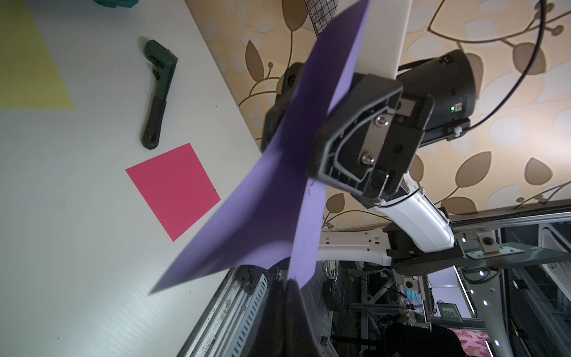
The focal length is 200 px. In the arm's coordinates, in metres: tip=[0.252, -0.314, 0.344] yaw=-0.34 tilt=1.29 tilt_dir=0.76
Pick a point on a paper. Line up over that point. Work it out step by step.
Paper: pixel (171, 180)
Where the gripper would land: (59, 304)
Error right in the image ≈ 0.075 m
Error up in the image ≈ 0.203 m
Image right, in the arm's axes = (cos(yaw), sin(yaw)) = (cos(-0.34), sin(-0.34)) = (0.943, -0.333)
Image up, in the arm's axes = (-sin(yaw), cos(yaw)) = (0.333, 0.943)
Move = error right · image right + error up · image up = 0.075 · (0.943, -0.333) + 0.203 · (0.333, 0.943) = (0.138, 0.166) m
Target = tip + move = (0.252, -0.314) + (0.138, 0.166) = (0.390, -0.148) m
Distance to move = √(0.138² + 0.166²) = 0.216 m
Lined up before the move (within 0.02 m)? 0.216 ≥ 0.02, so no
